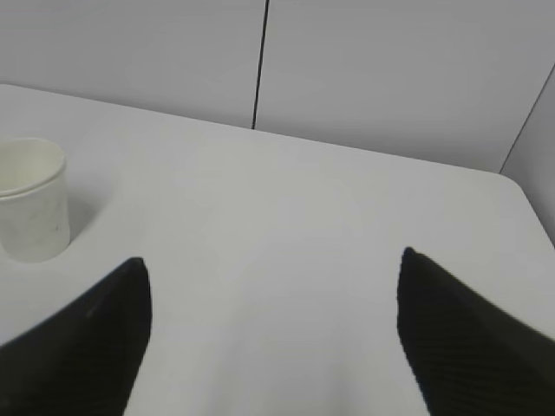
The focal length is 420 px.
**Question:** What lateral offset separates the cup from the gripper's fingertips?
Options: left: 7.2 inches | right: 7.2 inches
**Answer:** left: 7.2 inches

